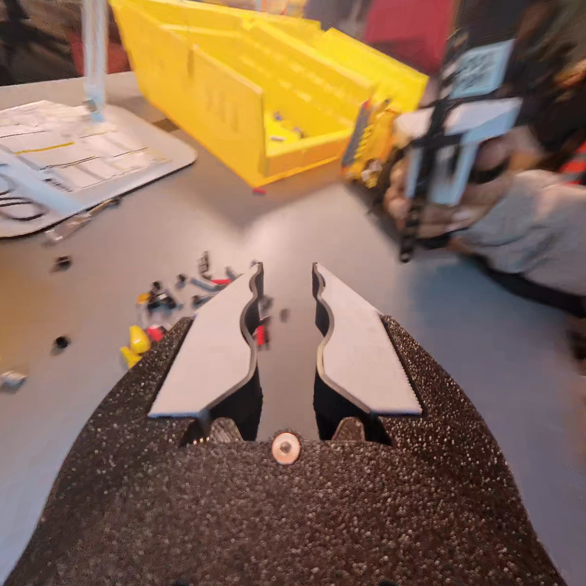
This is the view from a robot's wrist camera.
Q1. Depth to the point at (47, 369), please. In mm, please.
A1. 152

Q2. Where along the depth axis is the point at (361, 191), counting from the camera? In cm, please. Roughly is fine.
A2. 38

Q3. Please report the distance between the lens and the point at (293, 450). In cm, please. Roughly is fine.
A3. 5

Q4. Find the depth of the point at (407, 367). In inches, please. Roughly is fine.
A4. 3

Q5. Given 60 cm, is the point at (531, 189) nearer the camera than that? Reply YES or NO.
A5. YES.

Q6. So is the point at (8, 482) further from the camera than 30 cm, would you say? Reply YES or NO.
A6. NO.

